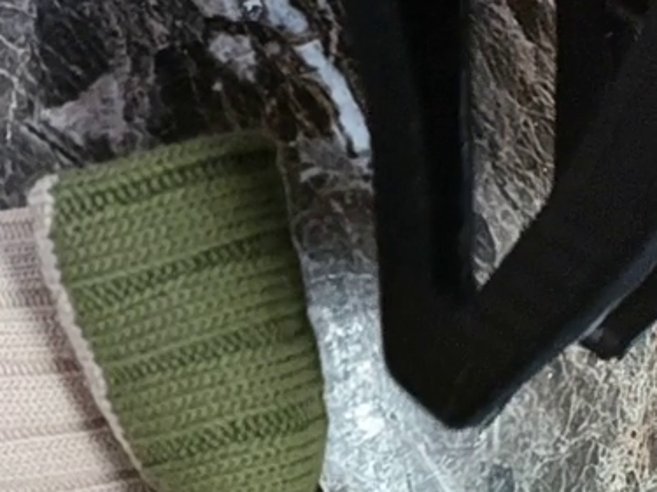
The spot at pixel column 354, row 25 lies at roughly 6 centimeters from the camera.
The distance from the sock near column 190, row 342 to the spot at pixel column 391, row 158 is 3 centimeters.
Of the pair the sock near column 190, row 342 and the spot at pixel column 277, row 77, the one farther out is the spot at pixel column 277, row 77.
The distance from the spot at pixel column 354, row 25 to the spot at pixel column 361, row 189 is 5 centimeters.
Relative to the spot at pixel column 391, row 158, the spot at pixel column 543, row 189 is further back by 7 centimeters.
